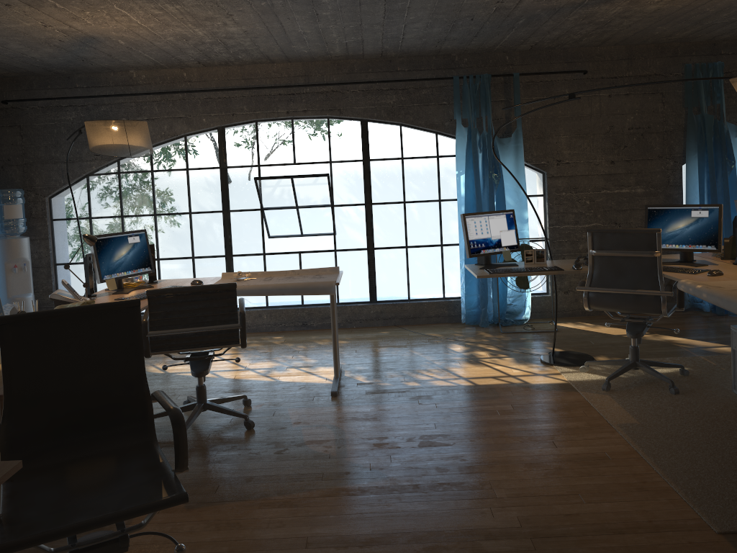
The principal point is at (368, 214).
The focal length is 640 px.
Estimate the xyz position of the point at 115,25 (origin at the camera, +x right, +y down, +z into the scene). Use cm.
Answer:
(-171, -128, 428)

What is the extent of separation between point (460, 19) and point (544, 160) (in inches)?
75.0

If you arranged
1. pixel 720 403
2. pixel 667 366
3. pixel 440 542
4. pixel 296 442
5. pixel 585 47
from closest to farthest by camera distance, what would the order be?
pixel 440 542 → pixel 296 442 → pixel 720 403 → pixel 667 366 → pixel 585 47

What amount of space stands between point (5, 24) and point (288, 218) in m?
15.5

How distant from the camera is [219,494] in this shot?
2887 mm

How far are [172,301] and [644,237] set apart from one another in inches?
111

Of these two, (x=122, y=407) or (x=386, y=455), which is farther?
(x=386, y=455)

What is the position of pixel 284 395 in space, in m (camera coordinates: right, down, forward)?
(-0.55, 1.19, 4.19)

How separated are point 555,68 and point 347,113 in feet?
6.46

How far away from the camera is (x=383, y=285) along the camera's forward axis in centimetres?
1698

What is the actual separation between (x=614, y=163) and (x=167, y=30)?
4.08 meters

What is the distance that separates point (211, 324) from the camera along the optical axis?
355 centimetres

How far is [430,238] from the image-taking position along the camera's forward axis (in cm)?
1702

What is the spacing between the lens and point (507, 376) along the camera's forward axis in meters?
4.36

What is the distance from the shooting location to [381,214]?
18184 mm

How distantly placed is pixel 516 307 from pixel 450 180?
12067 millimetres

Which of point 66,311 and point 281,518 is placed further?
point 281,518

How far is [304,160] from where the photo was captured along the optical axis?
19.9 metres

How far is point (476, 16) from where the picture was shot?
179 inches

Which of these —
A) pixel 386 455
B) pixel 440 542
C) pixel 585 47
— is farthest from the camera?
pixel 585 47

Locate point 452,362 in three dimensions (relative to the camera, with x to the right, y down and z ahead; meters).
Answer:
(0.63, 1.10, 4.75)

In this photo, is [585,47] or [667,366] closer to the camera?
[667,366]

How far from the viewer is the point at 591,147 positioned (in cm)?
593
